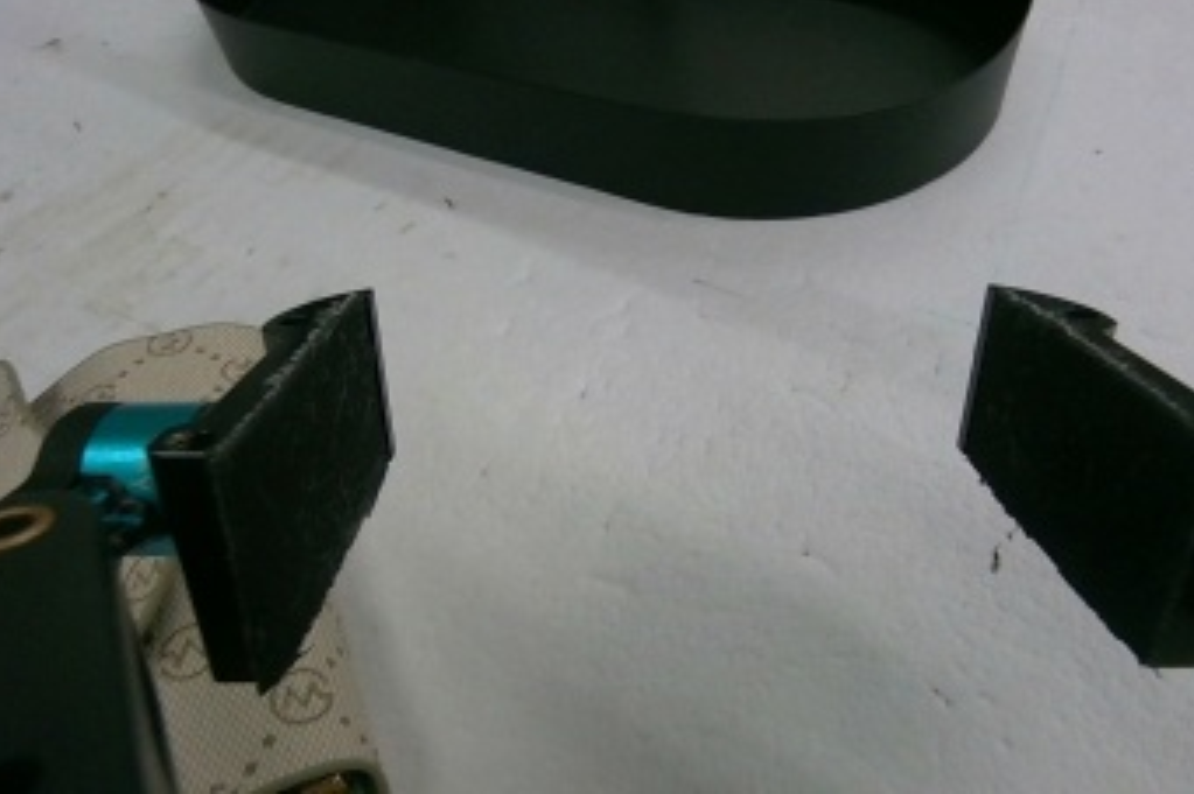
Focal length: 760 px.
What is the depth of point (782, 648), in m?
0.129
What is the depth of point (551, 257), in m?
0.199
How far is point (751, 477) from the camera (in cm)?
15.1
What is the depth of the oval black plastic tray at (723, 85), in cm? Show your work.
Physical size ≈ 23.9 cm
Opposite edges: (250, 85), (1003, 85)
Size in pixels = 1003 − 250 = 753 px
Distance = focal length × physical size / size in pixels = 760 × 23.9 / 753 = 24.1 cm
